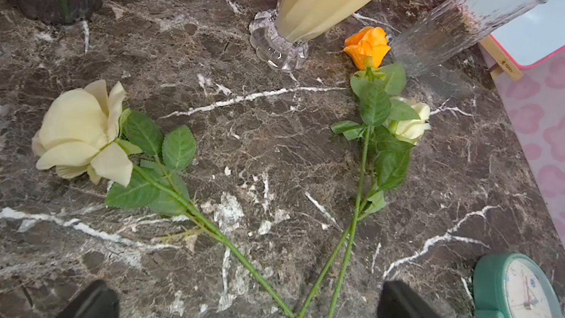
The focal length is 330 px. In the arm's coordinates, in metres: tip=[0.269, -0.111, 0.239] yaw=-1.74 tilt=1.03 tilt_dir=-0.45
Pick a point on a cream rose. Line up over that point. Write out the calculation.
Cream rose: at (74, 145)
Going straight down, the gripper lands at: (133, 301)
Offset right in the image ~ -0.068 m
Offset up in the image ~ 0.102 m
Image right, in the arm's axes = (cos(yaw), sin(yaw)) = (cos(-1.74), sin(-1.74)) = (-0.168, -0.986)
Image up, in the arm's axes = (-sin(yaw), cos(yaw)) = (0.986, -0.168)
Move = offset right * image right + offset up * image up = -0.068 * (-0.168, -0.986) + 0.102 * (0.986, -0.168) = (0.112, 0.050) m
Goal = tip + move = (0.269, -0.111) + (0.112, 0.050) = (0.381, -0.061) m
Length of the move = sqrt(0.112**2 + 0.050**2) = 0.123 m
Lined up before moving (within 0.02 m)? 0.123 >= 0.02, so no
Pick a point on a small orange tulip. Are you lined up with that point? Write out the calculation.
Small orange tulip: at (367, 48)
Going straight down, the gripper lands at: (133, 301)
Offset right in the image ~ 0.274 m
Offset up in the image ~ 0.306 m
Image right, in the arm's axes = (cos(yaw), sin(yaw)) = (cos(-1.74), sin(-1.74)) = (-0.168, -0.986)
Image up, in the arm's axes = (-sin(yaw), cos(yaw)) = (0.986, -0.168)
Move = offset right * image right + offset up * image up = 0.274 * (-0.168, -0.986) + 0.306 * (0.986, -0.168) = (0.256, -0.322) m
Goal = tip + move = (0.269, -0.111) + (0.256, -0.322) = (0.525, -0.433) m
Length of the move = sqrt(0.256**2 + (-0.322)**2) = 0.411 m
Lined up (within 0.02 m)? 0.411 >= 0.02, so no
